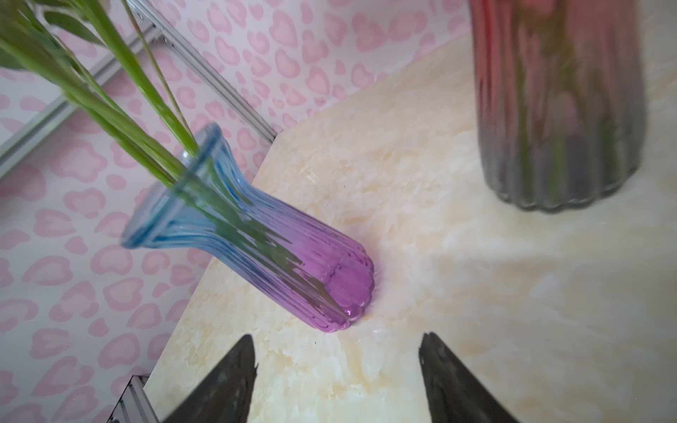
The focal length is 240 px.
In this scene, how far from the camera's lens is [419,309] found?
0.236 metres

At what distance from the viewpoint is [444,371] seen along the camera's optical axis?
2.92 inches

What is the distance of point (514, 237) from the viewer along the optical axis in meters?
0.216

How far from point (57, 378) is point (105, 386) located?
0.085 m

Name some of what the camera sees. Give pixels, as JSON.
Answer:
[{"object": "vase", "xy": [256, 242]}]

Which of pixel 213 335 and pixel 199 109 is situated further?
pixel 199 109

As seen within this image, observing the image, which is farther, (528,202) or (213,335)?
(213,335)

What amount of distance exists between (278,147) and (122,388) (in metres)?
0.674

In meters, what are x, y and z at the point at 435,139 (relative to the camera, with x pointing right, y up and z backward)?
(0.143, 0.098, -0.339)

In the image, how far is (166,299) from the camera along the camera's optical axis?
2.020 feet

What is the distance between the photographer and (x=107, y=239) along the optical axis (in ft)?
1.778

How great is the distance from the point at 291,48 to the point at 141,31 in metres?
0.383

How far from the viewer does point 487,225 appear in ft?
0.775

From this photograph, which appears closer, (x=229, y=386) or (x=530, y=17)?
(x=229, y=386)

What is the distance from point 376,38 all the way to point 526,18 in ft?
1.520

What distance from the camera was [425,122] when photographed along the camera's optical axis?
1.219 ft

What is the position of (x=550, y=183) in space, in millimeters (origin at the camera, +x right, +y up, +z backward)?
(165, 21, -182)

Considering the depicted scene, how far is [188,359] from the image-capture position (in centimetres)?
44.7
